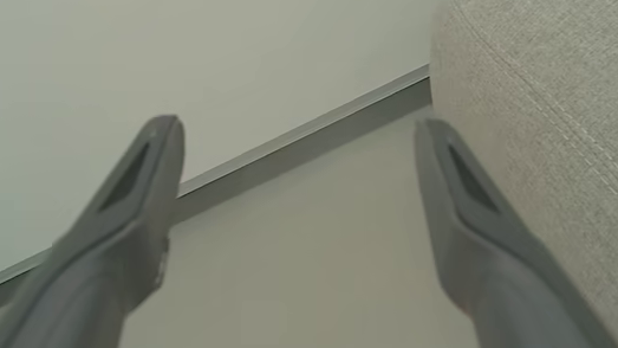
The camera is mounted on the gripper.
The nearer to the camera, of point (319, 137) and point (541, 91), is point (541, 91).
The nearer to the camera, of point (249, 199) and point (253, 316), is point (253, 316).
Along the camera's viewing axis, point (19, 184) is 80.8 centimeters out.
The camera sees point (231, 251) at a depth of 81.2 centimeters.
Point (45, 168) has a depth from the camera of 79.9 centimeters.
